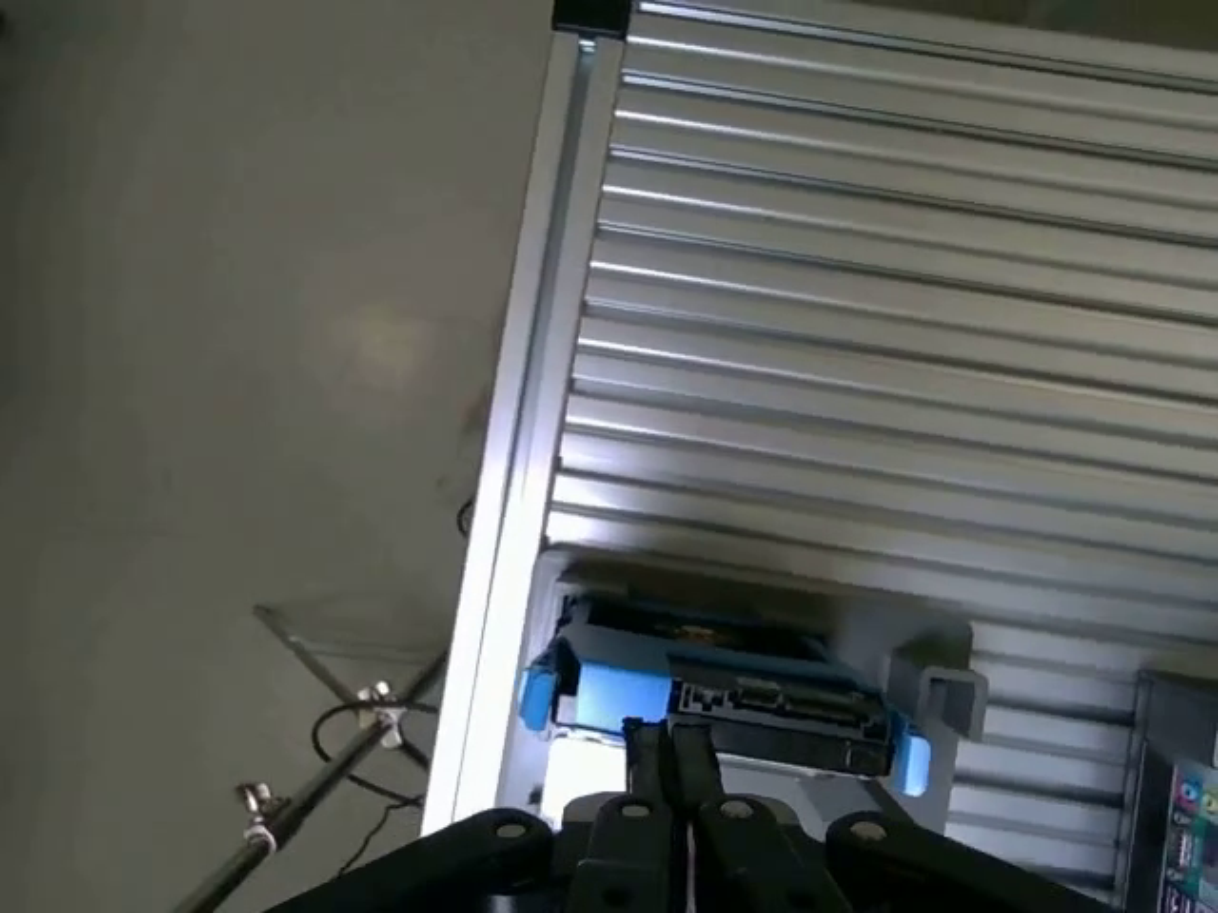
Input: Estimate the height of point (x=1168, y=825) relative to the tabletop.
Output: ~0.9 inches
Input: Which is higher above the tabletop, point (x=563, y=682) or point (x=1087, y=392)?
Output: point (x=563, y=682)
